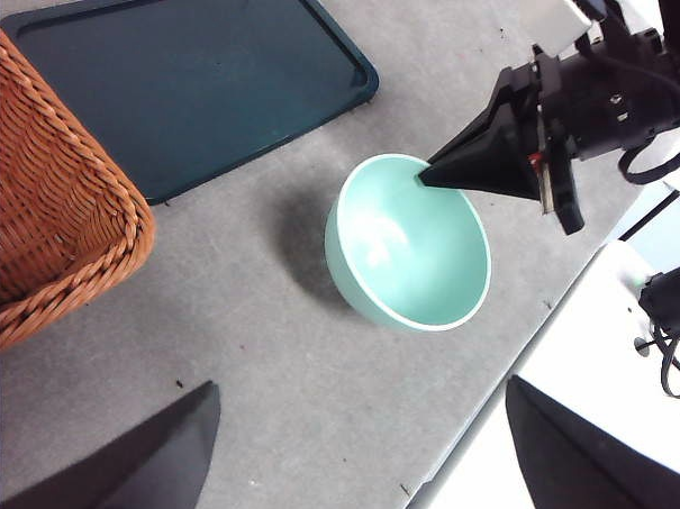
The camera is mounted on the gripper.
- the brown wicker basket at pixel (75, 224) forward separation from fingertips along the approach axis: 7.0 inches
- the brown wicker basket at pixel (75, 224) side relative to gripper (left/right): left
